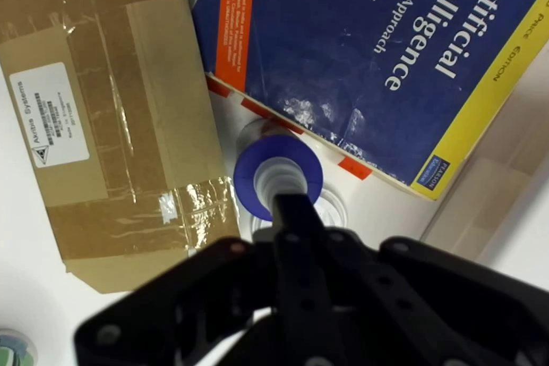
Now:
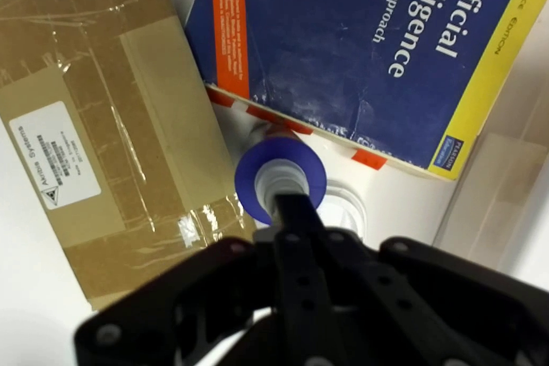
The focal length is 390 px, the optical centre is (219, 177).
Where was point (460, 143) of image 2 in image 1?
[446, 164]
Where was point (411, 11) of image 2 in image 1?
[416, 26]
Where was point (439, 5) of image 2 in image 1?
[444, 23]
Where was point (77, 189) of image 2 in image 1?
[66, 151]
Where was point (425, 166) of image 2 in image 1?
[408, 182]
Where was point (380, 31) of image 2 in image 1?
[382, 42]
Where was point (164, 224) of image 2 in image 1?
[145, 198]
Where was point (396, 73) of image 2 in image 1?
[393, 86]
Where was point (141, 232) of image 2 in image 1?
[122, 202]
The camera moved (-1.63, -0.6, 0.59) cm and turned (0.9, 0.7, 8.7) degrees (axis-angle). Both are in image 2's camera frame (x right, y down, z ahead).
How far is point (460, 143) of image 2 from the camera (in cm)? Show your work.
Same point in image 1: (446, 164)
Lens distortion: small
With the camera's turn undone = (446, 164) rotated by (-0.9, -0.7, -8.7) degrees = (435, 137)
Parallax in x = 435 - 460 = -25 px
Pixels from centre = 435 - 219 = 216 px
Depth = (focal length * move right - pixels from centre * move ahead) / parallax = (390 * (-1.63) - 216 * 0.59) / (-25) = (-635.7 - 127.44) / (-25) = -763.14 / (-25) = 30.5 cm
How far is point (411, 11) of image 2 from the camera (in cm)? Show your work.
Same point in image 1: (416, 26)
Lens distortion: small
With the camera's turn undone = (416, 26) rotated by (-0.9, -0.7, -8.7) degrees = (385, 7)
Parallax in x = 385 - 411 = -26 px
Pixels from centre = 385 - 219 = 166 px
Depth = (focal length * move right - pixels from centre * move ahead) / parallax = (390 * (-1.63) - 166 * 0.59) / (-26) = (-635.7 - 97.94) / (-26) = -733.64 / (-26) = 28.2 cm
